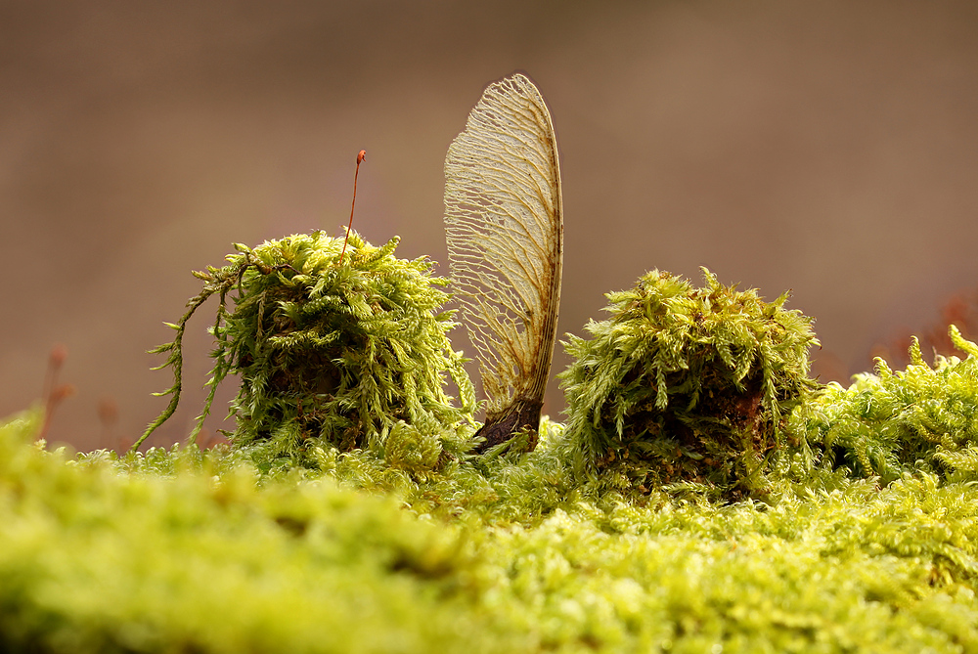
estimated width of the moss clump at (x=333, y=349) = 27 mm
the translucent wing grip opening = 11 mm
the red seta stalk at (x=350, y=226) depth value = 71 mm
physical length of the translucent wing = 35 mm
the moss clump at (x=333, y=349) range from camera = 69 mm
